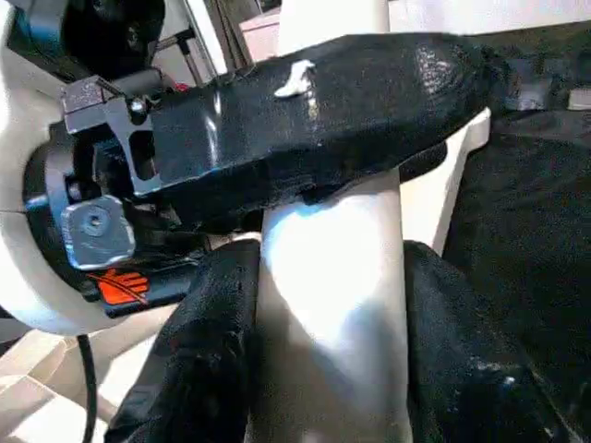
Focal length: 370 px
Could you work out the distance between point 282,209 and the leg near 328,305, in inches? Roughly 1.1 in.
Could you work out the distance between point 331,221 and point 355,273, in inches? Roughly 0.5 in.
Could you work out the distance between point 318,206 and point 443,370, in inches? Roughly 1.8 in.
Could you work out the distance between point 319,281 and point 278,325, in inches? Roughly 0.5 in.
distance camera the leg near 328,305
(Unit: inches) Roughly 3.3 in.
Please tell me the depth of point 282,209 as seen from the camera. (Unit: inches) Roughly 3.7 in.
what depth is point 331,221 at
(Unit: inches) Roughly 3.5 in.
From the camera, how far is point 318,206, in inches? Roughly 3.5 in.
